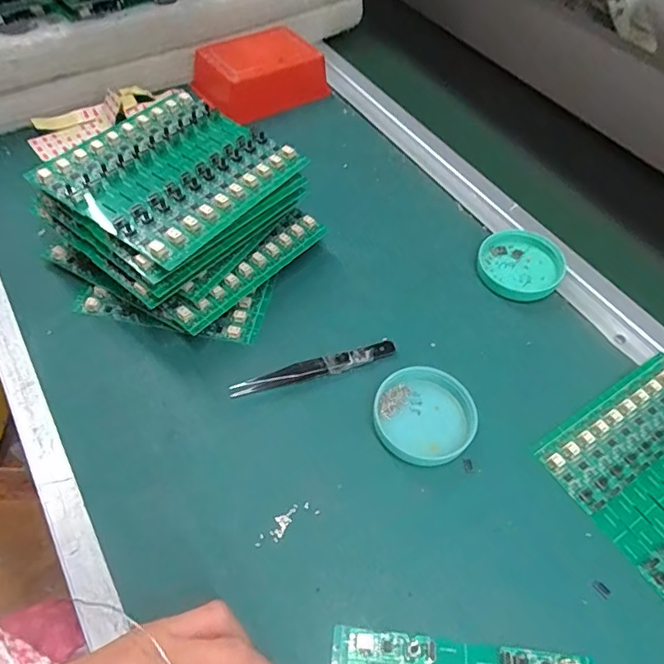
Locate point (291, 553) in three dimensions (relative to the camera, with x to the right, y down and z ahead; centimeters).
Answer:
(-2.3, 12.3, 27.7)

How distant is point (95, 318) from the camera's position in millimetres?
359

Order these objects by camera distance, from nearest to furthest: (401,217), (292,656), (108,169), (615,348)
(292,656) < (108,169) < (615,348) < (401,217)

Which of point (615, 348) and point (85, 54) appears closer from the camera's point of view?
point (615, 348)

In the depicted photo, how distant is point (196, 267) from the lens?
327 mm

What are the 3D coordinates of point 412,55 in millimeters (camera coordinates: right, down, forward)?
(103, -353, 637)

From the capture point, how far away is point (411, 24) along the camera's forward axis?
24.62 inches

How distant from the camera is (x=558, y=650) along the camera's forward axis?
25.9 centimetres

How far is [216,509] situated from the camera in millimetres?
288

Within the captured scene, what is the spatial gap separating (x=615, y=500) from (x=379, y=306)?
200 millimetres

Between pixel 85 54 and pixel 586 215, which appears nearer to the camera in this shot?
pixel 85 54

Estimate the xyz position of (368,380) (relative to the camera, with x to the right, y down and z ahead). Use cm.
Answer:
(2.5, 3.3, 33.9)

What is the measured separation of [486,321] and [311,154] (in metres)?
0.23

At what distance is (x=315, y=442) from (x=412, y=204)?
0.835 feet

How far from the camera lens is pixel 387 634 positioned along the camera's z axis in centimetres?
25.7

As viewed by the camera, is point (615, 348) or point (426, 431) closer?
point (426, 431)

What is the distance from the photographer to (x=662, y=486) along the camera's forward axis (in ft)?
1.02

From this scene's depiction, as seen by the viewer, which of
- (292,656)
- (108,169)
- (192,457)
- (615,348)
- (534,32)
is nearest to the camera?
(292,656)

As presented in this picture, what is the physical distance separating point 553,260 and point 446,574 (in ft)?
0.87

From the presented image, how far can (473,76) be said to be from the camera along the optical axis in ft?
2.08

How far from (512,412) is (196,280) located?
0.23 meters

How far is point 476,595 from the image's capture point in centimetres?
27.1

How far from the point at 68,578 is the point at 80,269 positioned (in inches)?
8.38
